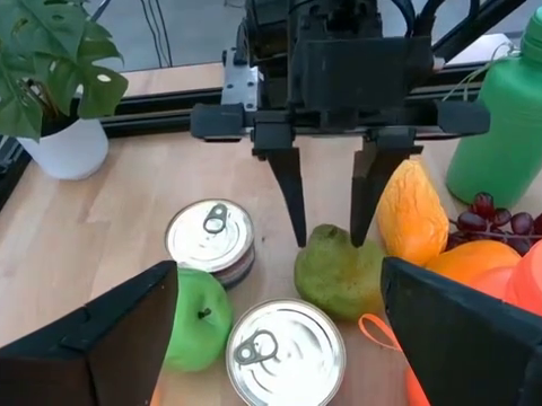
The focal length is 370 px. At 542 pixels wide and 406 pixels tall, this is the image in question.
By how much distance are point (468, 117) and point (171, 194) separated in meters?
0.316

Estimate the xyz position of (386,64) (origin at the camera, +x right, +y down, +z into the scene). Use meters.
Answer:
(0.050, -0.060, 0.162)

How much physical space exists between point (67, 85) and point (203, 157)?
184 millimetres

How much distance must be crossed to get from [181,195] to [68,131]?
14.3 cm

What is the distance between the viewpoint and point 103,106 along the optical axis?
1.130 ft

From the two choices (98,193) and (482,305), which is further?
(98,193)

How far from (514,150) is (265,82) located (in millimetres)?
289

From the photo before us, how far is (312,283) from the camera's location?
0.284m

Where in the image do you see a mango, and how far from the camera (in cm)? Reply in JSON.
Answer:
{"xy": [410, 214], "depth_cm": 32.1}

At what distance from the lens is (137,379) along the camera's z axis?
0.246 ft

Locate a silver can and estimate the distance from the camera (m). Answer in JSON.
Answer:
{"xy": [282, 337], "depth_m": 0.265}

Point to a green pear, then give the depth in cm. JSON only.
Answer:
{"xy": [338, 276], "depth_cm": 27.6}

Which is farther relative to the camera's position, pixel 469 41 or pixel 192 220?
pixel 469 41

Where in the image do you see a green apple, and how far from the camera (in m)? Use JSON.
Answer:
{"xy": [195, 327], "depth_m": 0.253}

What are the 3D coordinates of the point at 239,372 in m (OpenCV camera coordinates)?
(-0.022, 0.119, 0.252)

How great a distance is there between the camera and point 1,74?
29.8 cm

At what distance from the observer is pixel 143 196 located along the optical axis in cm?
42.8

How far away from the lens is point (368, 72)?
0.535 ft

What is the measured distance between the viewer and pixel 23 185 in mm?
456

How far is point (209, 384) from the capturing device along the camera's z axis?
289 millimetres
